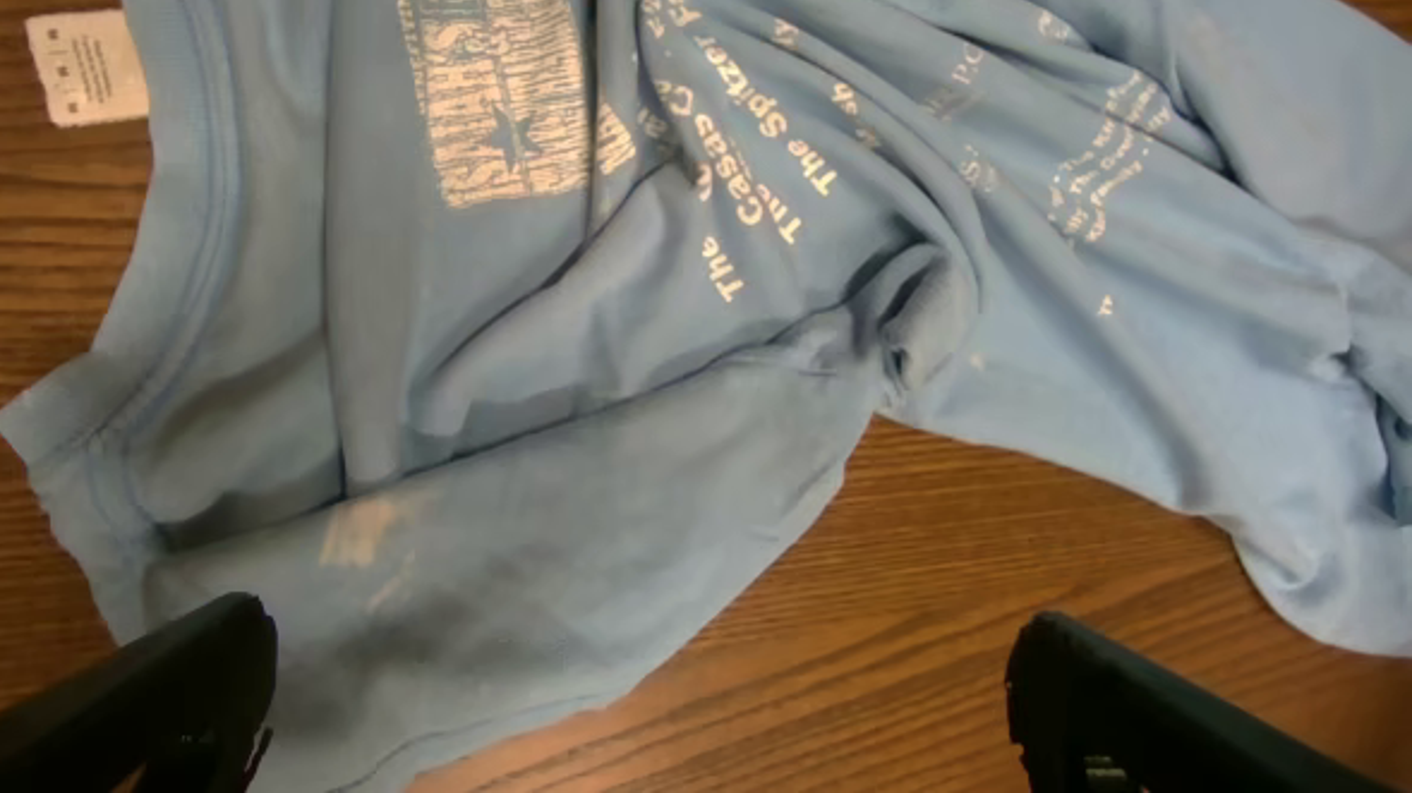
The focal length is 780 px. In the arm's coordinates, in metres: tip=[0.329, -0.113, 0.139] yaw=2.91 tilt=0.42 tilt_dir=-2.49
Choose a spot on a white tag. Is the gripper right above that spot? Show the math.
White tag: pixel (82, 41)
Spot straight below the gripper: (510, 410)
Error right in the image ≈ -0.106 m
Error up in the image ≈ 0.099 m
Image right, in the arm's axes = (cos(yaw), sin(yaw)) = (cos(2.91), sin(2.91)) = (-0.973, 0.230)
Image up, in the arm's axes = (-sin(yaw), cos(yaw)) = (-0.230, -0.973)
Move = error right × image right + error up × image up = -0.106 × (-0.973, 0.230) + 0.099 × (-0.230, -0.973) = (0.080, -0.121) m
New position = tip + move = (0.329, -0.113) + (0.080, -0.121) = (0.409, -0.234) m
Distance to move = √(0.080² + (-0.121)²) = 0.145 m
Lined up (within 0.02 m)? 0.145 ≥ 0.02, so no
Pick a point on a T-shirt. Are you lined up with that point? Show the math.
T-shirt: pixel (631, 202)
Spot straight below the gripper: (510, 410)
Error right in the image ≈ 0.038 m
Error up in the image ≈ 0.062 m
Image right, in the arm's axes = (cos(yaw), sin(yaw)) = (cos(2.91), sin(2.91)) = (-0.973, 0.230)
Image up, in the arm's axes = (-sin(yaw), cos(yaw)) = (-0.230, -0.973)
Move = error right × image right + error up × image up = 0.038 × (-0.973, 0.230) + 0.062 × (-0.230, -0.973) = (-0.051, -0.052) m
New position = tip + move = (0.329, -0.113) + (-0.051, -0.052) = (0.278, -0.165) m
Distance to move = √((-0.051)² + (-0.052)²) = 0.073 m
Lined up (within 0.02 m)? 0.073 ≥ 0.02, so no
